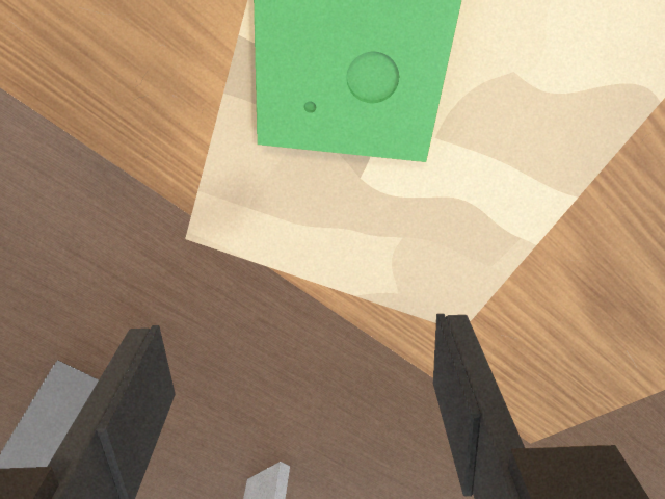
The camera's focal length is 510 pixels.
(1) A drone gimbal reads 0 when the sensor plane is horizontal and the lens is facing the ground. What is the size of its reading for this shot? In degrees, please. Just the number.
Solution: 40
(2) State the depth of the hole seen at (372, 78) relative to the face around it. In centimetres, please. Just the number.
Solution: 0.4
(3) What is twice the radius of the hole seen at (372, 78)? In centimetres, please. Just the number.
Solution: 3.1
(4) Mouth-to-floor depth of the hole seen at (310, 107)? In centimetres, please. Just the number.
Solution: 0.4
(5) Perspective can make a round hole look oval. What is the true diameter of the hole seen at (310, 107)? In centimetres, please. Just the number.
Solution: 0.8
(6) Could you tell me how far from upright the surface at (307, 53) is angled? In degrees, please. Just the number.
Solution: 90
